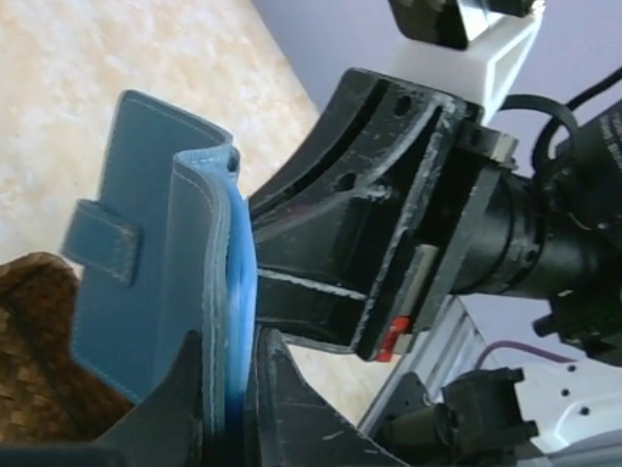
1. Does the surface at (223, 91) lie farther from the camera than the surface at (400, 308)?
Yes
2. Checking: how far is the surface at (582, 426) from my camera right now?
~51.4 centimetres
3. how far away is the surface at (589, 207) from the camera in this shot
~26.2 centimetres
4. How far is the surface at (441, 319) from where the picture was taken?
~84.2 centimetres
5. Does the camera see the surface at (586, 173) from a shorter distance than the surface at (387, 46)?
Yes
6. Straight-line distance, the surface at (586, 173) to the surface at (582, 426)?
~32.6 centimetres
